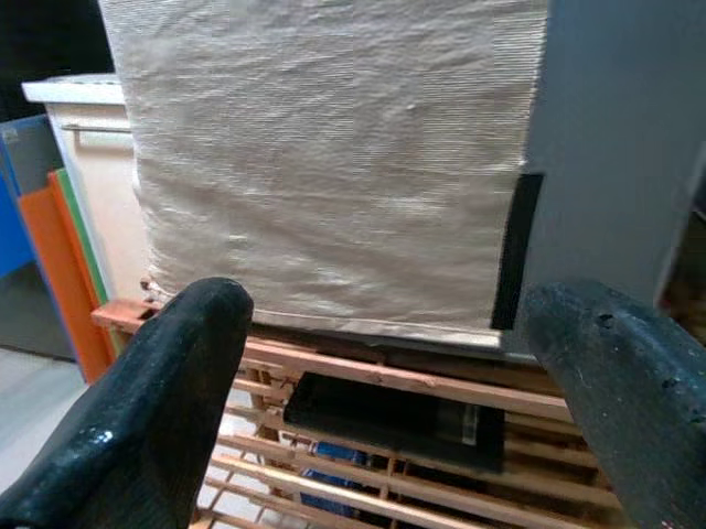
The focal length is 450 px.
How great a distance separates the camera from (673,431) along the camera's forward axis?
62 millimetres

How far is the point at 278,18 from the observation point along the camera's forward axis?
285mm

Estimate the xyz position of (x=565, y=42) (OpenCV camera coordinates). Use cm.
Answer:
(12.0, -12.3, 25.1)

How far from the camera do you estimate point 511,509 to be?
467mm

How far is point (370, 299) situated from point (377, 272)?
2.7cm

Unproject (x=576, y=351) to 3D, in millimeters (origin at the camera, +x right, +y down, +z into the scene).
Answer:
(42, 17, 84)

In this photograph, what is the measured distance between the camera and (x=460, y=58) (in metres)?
0.27

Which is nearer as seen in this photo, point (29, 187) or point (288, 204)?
point (288, 204)

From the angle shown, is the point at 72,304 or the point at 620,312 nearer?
the point at 620,312

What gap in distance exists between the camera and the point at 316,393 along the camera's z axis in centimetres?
57.1

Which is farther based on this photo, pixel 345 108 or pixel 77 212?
pixel 77 212

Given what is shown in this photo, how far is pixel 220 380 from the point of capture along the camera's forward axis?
0.276 feet

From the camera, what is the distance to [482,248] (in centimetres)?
32.4

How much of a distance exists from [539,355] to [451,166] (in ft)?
0.72

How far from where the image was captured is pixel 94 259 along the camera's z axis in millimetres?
1134

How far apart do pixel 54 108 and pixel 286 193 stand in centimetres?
91.7

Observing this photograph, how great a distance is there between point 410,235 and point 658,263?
0.17m

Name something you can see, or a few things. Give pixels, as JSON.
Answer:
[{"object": "flat dark box", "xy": [386, 412]}]
